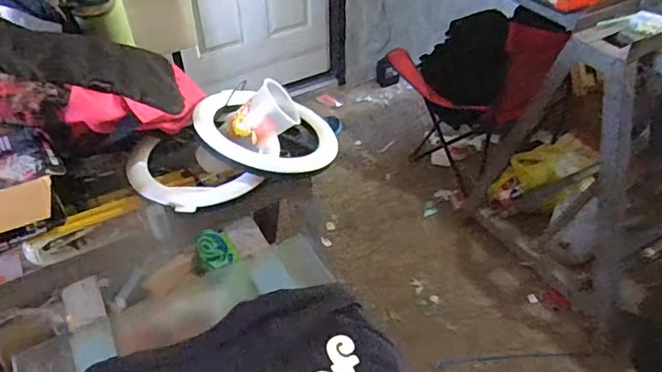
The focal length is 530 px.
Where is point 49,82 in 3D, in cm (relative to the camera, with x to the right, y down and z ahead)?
(-39.7, -14.6, 74.3)

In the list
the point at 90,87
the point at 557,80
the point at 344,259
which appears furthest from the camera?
the point at 344,259

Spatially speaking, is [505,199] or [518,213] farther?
[518,213]

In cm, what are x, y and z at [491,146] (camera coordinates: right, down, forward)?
(58.9, -14.3, 192.7)

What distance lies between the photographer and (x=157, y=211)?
768mm

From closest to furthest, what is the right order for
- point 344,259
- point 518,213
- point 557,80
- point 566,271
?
point 557,80, point 566,271, point 344,259, point 518,213

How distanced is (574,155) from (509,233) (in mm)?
471

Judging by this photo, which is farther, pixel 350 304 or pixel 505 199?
pixel 505 199

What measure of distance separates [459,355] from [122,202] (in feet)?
4.218

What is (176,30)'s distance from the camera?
48.34 inches

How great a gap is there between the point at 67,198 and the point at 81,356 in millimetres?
267

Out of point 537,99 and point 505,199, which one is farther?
point 505,199

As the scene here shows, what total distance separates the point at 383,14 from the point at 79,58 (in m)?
2.125

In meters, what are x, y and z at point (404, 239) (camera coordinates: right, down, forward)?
(0.296, 0.217, 2.116)

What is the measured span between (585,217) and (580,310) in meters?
0.308

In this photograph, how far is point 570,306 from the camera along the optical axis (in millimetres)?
1755

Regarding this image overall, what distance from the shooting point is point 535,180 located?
204.3cm

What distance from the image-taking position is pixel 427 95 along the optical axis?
190.5 cm

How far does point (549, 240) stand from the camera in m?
1.877

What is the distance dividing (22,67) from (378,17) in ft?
7.209

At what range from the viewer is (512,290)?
1816 mm

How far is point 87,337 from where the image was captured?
2.251 feet

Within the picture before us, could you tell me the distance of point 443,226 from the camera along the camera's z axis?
1.963 metres
